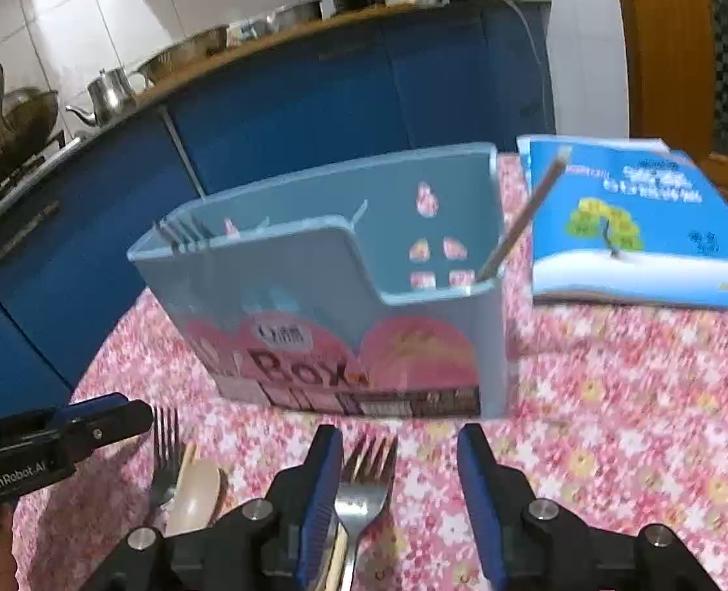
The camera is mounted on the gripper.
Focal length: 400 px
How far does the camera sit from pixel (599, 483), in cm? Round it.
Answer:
13 cm.
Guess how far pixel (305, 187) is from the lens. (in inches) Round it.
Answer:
8 in.
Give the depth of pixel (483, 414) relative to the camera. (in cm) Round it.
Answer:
18 cm.
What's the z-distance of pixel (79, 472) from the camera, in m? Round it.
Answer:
0.23 m.
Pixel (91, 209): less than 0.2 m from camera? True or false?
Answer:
False.
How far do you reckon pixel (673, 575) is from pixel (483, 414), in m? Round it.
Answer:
0.14 m.
